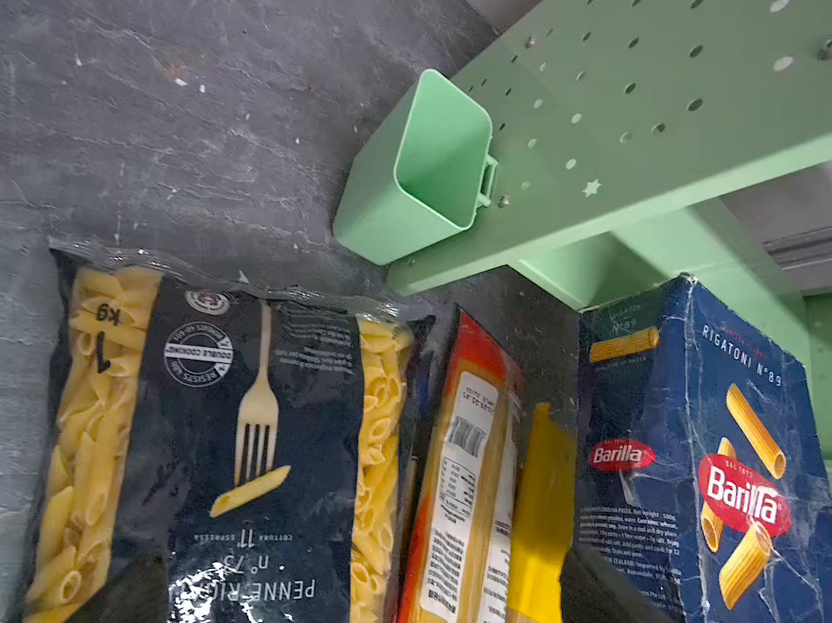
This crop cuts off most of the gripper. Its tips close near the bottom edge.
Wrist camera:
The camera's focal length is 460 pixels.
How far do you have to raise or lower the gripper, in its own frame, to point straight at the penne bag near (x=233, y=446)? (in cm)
Down by 5.6 cm.
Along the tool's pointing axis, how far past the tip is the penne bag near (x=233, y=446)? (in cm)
Approx. 10.4 cm.
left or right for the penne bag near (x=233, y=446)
Left.
